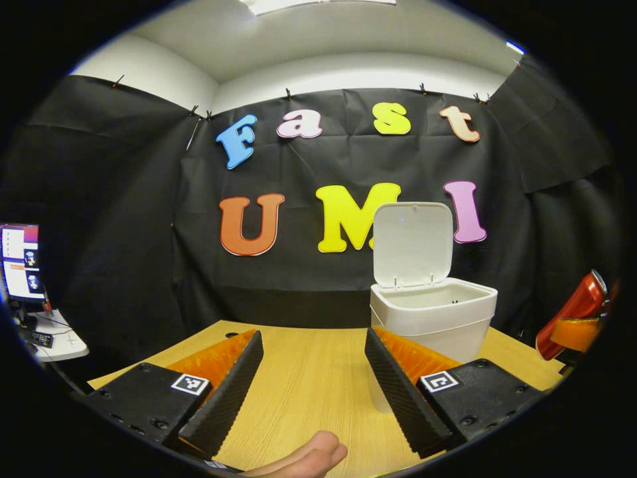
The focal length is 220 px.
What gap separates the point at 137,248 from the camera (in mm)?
653

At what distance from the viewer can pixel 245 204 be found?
2.835 feet

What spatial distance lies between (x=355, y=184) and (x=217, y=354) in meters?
0.811

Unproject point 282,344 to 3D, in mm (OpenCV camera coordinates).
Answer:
(-115, 379, 591)

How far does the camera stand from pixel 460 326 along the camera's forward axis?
0.722 ft

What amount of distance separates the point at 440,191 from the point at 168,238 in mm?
1230

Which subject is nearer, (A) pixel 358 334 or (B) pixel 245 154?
(A) pixel 358 334

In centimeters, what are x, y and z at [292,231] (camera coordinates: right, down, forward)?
(-9.9, -3.4, 81.7)

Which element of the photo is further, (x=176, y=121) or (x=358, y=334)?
(x=176, y=121)

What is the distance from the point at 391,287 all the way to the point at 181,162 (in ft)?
3.833

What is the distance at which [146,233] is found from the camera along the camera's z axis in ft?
2.319

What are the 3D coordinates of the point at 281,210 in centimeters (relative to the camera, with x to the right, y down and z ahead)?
(-15.1, -13.3, 83.7)

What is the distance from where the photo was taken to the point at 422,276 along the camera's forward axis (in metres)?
0.409

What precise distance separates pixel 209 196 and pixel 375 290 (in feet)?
2.855

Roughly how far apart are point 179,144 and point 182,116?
0.765ft

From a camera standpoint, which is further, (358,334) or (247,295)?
(247,295)

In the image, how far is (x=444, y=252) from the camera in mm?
409

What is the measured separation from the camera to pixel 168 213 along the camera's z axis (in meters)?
0.837

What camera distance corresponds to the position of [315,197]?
0.824 m

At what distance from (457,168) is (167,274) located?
4.664ft

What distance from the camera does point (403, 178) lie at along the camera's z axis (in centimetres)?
79.0
